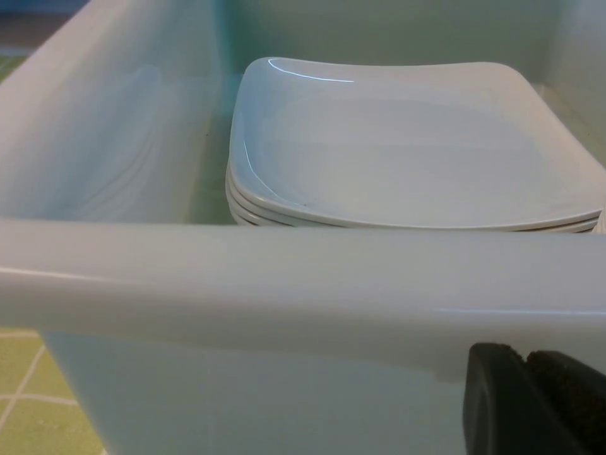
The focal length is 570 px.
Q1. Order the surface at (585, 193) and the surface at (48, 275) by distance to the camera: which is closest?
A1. the surface at (48, 275)

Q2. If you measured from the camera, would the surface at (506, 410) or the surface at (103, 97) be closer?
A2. the surface at (506, 410)

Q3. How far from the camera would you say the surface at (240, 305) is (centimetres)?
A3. 11.7 cm

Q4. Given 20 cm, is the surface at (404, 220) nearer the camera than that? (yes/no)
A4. no

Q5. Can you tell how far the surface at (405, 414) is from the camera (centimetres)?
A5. 15.9 cm

